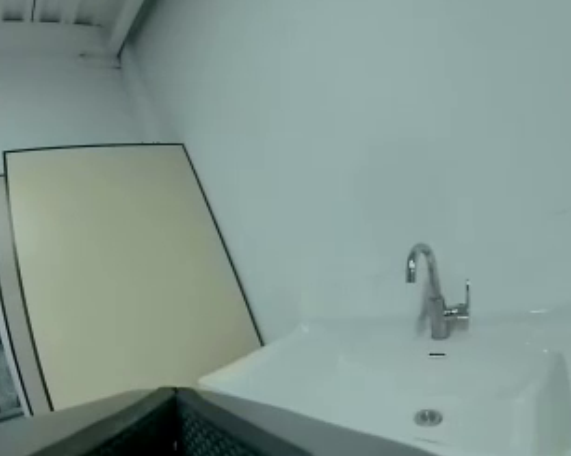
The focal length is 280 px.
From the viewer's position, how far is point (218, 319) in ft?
3.78

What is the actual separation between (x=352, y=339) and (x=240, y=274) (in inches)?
23.95

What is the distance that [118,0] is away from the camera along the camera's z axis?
1.39m

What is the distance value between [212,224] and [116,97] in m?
1.21

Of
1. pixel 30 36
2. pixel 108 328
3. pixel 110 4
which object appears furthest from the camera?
pixel 110 4

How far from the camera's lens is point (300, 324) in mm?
1110

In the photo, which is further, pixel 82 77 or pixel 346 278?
pixel 82 77

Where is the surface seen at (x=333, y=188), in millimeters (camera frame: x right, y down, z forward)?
(164, -131, 995)

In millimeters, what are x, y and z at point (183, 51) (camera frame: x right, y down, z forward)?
(-486, -979, 1347)

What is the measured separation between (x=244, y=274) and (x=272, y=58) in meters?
0.92

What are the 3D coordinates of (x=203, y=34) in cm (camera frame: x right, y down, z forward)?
(-33.8, -97.9, 124.3)

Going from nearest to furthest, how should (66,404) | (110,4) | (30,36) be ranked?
(66,404), (30,36), (110,4)

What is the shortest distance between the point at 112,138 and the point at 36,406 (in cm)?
158.7

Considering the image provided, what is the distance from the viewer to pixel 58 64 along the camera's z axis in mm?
1335

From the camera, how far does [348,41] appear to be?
875mm

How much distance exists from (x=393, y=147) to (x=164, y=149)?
3.484 ft

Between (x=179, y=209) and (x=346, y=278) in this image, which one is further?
(x=179, y=209)

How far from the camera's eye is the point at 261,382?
67.4 centimetres

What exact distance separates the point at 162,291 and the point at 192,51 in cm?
122.4

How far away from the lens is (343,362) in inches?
29.46

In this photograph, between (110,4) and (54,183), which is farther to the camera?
(110,4)

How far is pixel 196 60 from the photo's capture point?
4.273 ft

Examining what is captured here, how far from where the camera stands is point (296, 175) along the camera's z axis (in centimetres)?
107.4
